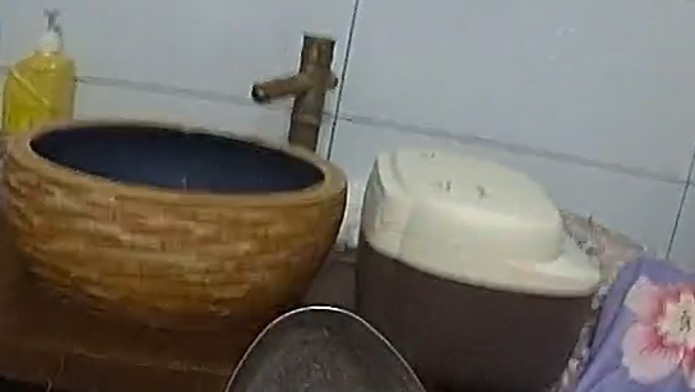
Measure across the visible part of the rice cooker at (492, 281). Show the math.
Actual span ≈ 22.8 cm
Edge pixels: (358, 248), (592, 306)
Span in pixels = √((592 - 358)² + (306 - 248)²) = 241 px
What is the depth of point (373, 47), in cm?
109.2
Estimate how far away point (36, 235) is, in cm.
73.1
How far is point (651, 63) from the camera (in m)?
1.134
